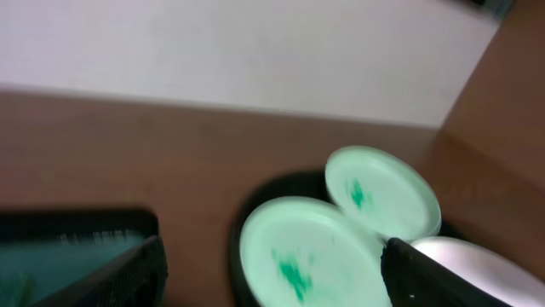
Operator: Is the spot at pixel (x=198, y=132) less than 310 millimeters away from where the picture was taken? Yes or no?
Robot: No
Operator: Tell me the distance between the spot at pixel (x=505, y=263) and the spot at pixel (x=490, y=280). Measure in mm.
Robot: 52 millimeters
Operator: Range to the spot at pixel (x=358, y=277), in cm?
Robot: 31.0 centimeters
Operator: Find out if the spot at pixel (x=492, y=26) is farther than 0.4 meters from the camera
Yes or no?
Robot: Yes
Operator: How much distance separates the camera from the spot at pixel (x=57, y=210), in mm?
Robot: 286 millimeters
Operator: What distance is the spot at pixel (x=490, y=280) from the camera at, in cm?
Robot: 34.7 centimeters
